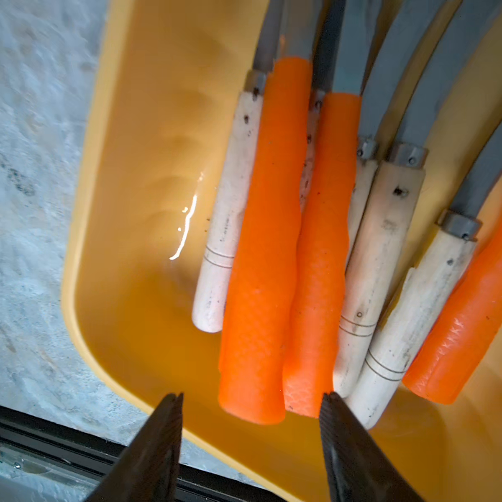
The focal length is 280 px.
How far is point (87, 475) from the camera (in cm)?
34.8
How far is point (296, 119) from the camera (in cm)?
11.8
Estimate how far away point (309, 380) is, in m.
0.14
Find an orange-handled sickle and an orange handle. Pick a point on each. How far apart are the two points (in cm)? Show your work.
Orange-handled sickle: at (312, 347), depth ~ 14.0 cm
Orange handle: at (477, 307), depth ~ 14.9 cm
Difference in the image plane ~ 9.1 cm
Depth difference = 14.9 - 14.0 = 0.9 cm
Total distance = sqrt(difference in the image plane**2 + depth difference**2) = sqrt(9.1**2 + 0.9**2) = 9.1 cm
